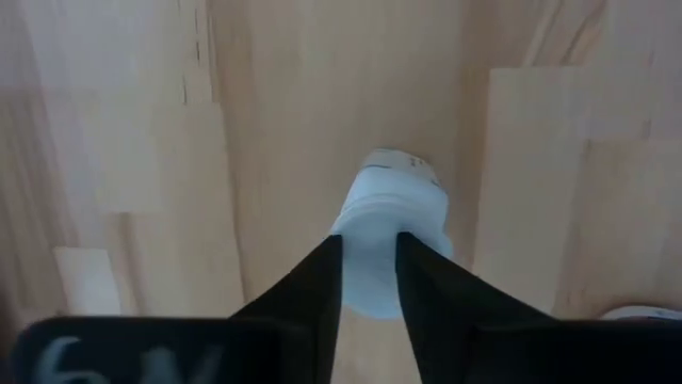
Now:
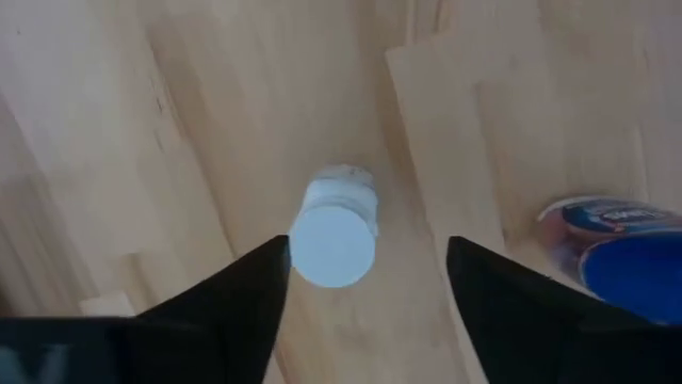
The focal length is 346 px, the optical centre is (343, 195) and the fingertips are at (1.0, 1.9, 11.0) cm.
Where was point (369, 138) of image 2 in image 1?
[438, 141]
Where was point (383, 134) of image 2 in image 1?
[457, 143]
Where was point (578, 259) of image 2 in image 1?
out of view
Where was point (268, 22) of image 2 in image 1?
out of view
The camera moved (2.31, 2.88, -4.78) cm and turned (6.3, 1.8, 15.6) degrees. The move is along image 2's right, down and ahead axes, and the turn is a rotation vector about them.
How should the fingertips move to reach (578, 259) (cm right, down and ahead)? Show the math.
In image 1: out of view, so can't triangulate
Estimated depth ≈ 18.2 cm
Right of the camera = (x - centre x) · depth / focal length = (578 - 343) · 18.2 / 346 = 12.4 cm
Down from the camera = (y - centre y) · depth / focal length = (259 - 195) · 18.2 / 346 = 3.4 cm
From the fingertips = (right, down, depth) - fingertips = (12.4, 3.4, 18.2) - (1.0, 1.9, 11.0) = (11.4, 1.5, 7.2) cm
Between the fingers? no
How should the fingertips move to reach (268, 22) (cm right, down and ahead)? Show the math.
In image 1: out of view, so can't triangulate
Estimated depth ≈ 21.1 cm
Right of the camera = (x - centre x) · depth / focal length = (268 - 343) · 21.1 / 346 = -4.6 cm
Down from the camera = (y - centre y) · depth / focal length = (22 - 195) · 21.1 / 346 = -10.6 cm
From the fingertips = (right, down, depth) - fingertips = (-4.6, -10.6, 21.1) - (1.0, 1.9, 11.0) = (-5.6, -12.5, 10.1) cm
Between the fingers? no
